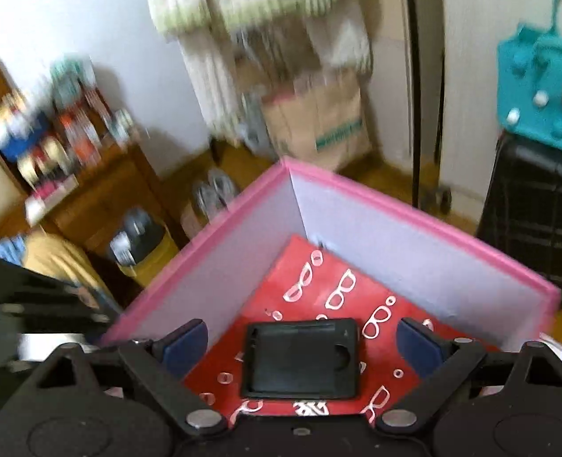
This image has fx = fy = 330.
Question: the camera and the spot at column 506, row 8 less than 100cm apart? Answer yes or no.
Answer: yes

Question: Seen from the camera, which is farther off, the spot at column 518, row 235 or the spot at column 293, row 393?
Answer: spot at column 518, row 235

Question: Please identify which of the spot at column 167, row 94 and the spot at column 471, row 1 is nearest the camera.
Answer: spot at column 471, row 1

Question: Which sits in front relative to the camera, the spot at column 534, row 337 or the spot at column 114, row 222?
Answer: spot at column 534, row 337

Question: Please give distance of the spot at column 518, row 235 from the spot at column 114, row 222. Use centimeters. Round it. Leave out the unit.
Answer: 120

